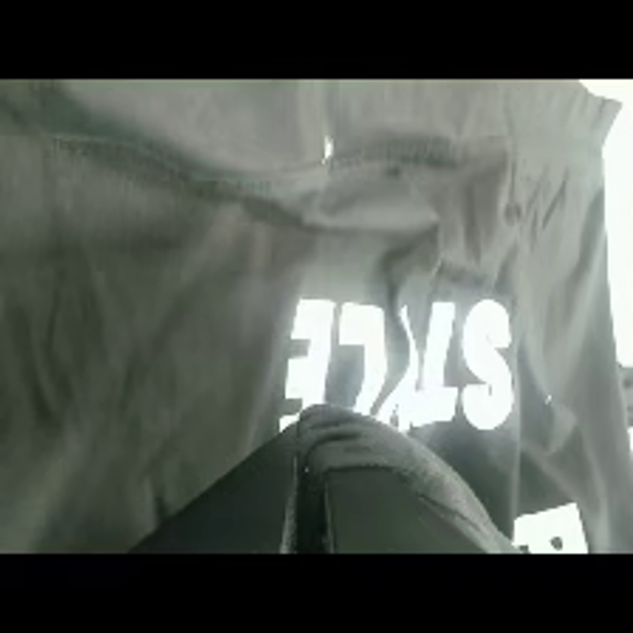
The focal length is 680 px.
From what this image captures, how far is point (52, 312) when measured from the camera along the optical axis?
255 mm

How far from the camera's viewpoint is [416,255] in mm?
382

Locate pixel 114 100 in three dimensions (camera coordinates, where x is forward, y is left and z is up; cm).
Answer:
(25.9, 6.9, 8.7)

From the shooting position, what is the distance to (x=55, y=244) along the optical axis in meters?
0.253

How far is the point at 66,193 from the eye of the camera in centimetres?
25.5

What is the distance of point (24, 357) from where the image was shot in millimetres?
250

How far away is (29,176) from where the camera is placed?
0.804 feet

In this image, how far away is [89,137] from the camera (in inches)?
10.17

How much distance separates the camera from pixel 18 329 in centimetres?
24.7

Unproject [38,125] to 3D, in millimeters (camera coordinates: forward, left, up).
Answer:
(245, 93, 73)

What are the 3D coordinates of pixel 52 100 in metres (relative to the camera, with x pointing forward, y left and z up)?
(0.245, 0.088, 0.082)

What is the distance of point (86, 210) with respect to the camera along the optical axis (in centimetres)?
26.0
